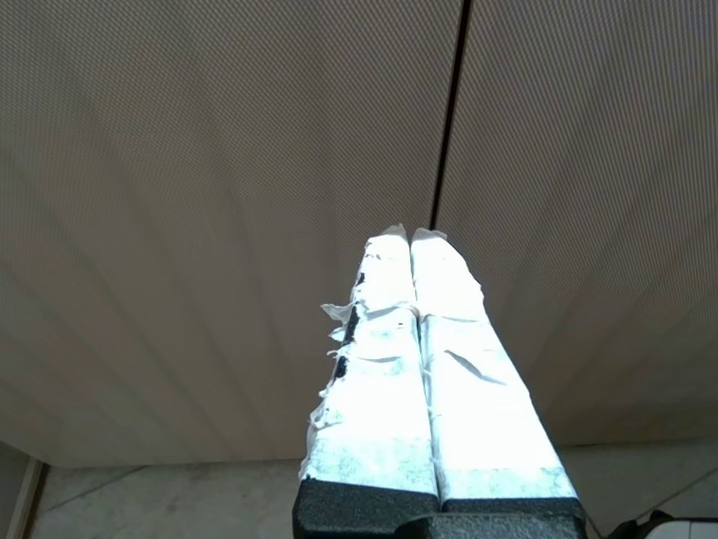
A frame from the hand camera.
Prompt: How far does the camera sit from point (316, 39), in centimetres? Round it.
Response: Estimated at 19 cm.

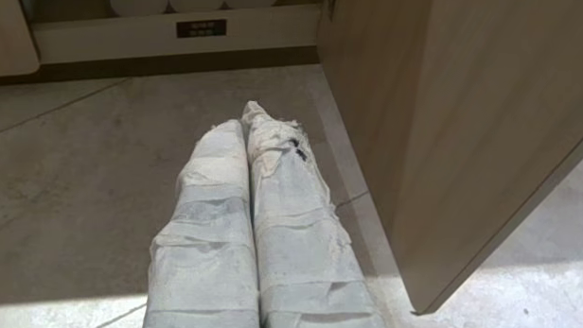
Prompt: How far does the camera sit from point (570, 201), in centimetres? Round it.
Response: Estimated at 88 cm.

